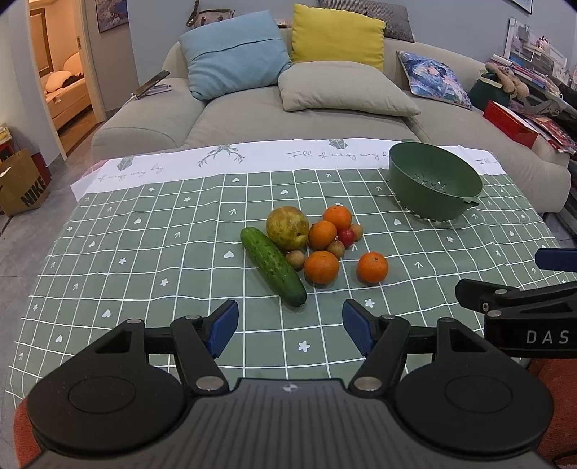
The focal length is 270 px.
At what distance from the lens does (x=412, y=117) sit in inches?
31.82

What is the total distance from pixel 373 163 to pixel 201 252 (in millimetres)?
427

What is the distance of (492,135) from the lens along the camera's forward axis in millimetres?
783

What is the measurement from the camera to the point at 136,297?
0.341 meters

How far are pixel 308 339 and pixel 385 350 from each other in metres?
0.249

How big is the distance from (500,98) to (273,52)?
111.6 cm

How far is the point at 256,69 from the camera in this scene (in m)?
0.918

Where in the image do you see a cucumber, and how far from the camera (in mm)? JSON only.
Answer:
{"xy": [272, 266], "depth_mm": 344}

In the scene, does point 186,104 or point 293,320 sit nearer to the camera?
point 293,320

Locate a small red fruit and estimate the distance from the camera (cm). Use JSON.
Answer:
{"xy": [346, 237], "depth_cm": 39.5}

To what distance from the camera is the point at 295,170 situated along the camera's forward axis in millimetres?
558

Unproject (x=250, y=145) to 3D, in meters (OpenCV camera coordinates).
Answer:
(-0.099, -0.237, 0.637)

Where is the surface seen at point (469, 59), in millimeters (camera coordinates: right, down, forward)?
(1075, -1086, 1053)

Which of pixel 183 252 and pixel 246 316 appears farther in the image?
pixel 183 252

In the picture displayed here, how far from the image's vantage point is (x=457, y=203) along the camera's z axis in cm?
37.9

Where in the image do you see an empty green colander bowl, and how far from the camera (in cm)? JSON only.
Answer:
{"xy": [435, 179], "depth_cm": 52.6}

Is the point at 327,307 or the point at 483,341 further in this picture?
the point at 327,307

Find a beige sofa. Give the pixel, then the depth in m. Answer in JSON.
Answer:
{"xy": [325, 119], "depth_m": 0.732}

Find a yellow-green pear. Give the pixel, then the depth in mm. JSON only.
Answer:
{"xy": [287, 227], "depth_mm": 361}

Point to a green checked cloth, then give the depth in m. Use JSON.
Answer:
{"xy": [144, 253], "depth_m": 0.399}

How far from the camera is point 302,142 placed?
648 millimetres

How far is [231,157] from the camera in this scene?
1.962 ft

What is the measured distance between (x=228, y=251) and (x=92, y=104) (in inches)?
113.28
